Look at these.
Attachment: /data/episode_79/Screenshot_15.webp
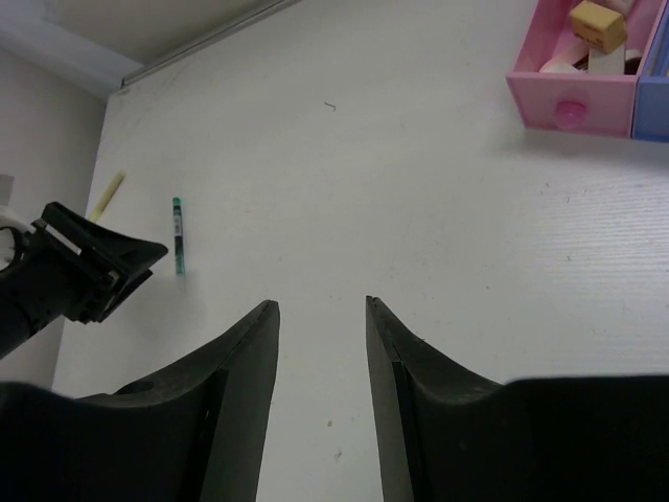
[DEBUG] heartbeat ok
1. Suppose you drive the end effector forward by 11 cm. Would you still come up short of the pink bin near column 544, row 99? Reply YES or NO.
YES.
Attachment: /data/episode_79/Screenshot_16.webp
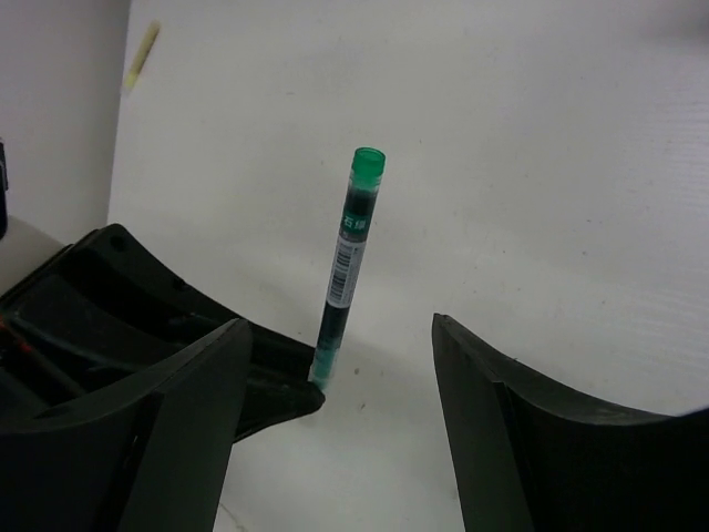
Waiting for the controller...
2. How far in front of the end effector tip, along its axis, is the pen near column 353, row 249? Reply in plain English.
1.4 cm forward.
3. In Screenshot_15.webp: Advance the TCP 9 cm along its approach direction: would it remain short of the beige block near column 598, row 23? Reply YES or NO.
YES.
